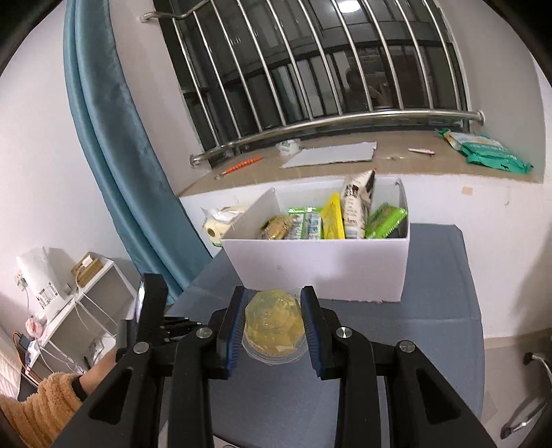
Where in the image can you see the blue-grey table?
[442,345]

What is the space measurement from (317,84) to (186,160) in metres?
0.646

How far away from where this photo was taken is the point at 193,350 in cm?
6.4

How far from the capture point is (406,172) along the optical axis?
357 millimetres

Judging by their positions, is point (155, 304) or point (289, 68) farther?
point (289, 68)

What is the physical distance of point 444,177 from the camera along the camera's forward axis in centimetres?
31.2

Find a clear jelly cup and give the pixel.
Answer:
[274, 322]

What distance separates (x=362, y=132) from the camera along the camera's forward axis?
2.556 ft

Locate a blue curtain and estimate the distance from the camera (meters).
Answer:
(110,138), 0.463 meters

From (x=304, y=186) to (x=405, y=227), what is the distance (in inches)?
9.80

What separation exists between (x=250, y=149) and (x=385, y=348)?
117.9 centimetres

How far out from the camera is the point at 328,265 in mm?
277

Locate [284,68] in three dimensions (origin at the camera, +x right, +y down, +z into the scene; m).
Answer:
(0.054, -0.727, 0.696)

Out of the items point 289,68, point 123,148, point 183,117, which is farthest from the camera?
point 183,117

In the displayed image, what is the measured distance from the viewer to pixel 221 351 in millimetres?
69

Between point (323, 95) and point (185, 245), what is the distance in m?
0.819

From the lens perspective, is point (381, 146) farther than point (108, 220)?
No

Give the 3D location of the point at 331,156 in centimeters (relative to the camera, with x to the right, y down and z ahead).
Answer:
(16.8, -22.8, 55.2)

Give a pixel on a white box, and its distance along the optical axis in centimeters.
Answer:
[321, 272], 29.0 centimeters

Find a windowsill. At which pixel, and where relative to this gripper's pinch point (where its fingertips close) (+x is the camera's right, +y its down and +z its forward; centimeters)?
[345, 165], offset (17.8, -21.2, 34.4)

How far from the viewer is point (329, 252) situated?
263 millimetres

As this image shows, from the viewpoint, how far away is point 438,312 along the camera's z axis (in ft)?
0.728
